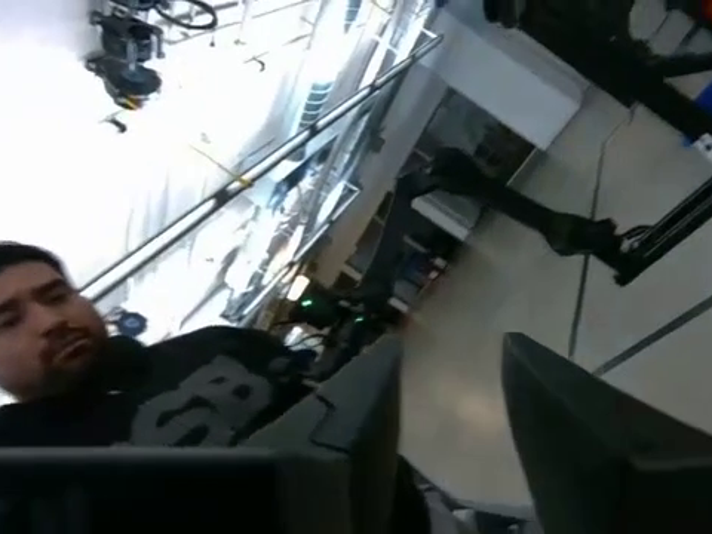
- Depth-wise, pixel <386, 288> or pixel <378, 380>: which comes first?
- pixel <378, 380>
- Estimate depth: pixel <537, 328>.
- 336 centimetres
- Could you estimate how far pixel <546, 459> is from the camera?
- 8 centimetres
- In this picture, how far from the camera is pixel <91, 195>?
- 313 centimetres
